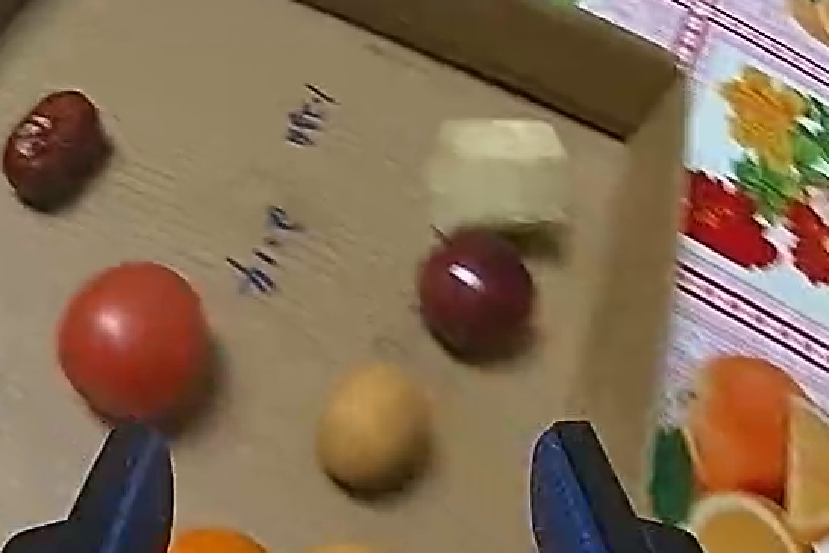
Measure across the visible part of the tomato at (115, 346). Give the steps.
Actual size ~ 3.4 cm
Opposite edges: (56, 346), (214, 346)
Size in pixels = 214 - 56 = 158 px
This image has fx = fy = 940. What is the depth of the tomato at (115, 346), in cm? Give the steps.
Depth = focal length * actual size / size in pixels = 940 * 3.4 / 158 = 20.2 cm
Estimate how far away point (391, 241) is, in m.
0.25
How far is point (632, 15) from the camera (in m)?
0.33
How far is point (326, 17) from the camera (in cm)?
29.2
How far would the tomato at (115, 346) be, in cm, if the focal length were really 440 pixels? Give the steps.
Depth = focal length * actual size / size in pixels = 440 * 3.4 / 158 = 9.5 cm
